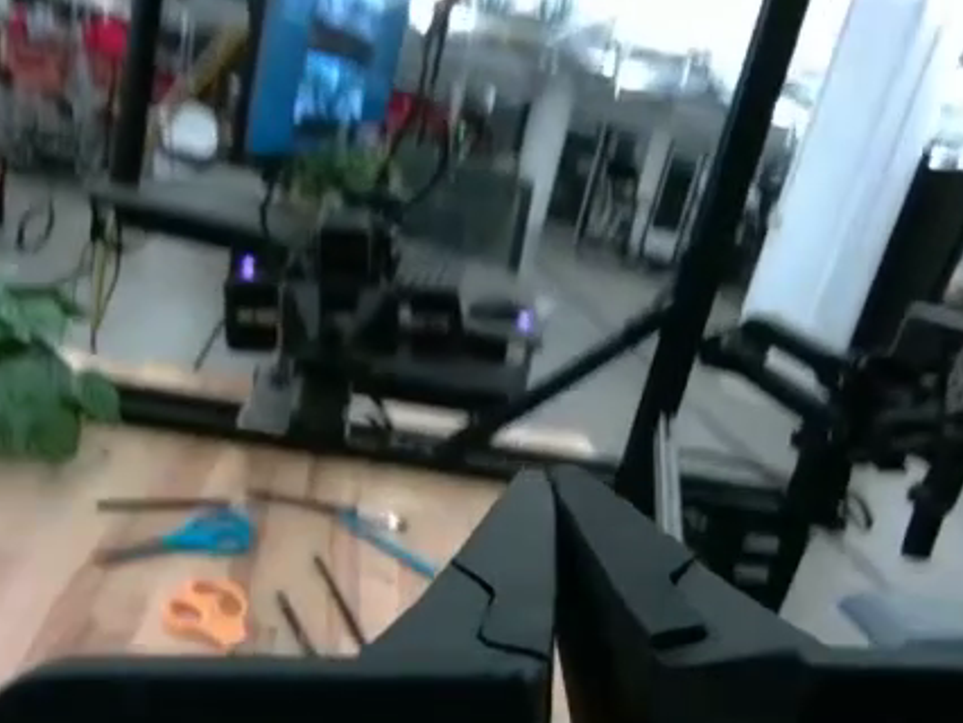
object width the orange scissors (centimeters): 5.5
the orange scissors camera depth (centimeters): 50.0
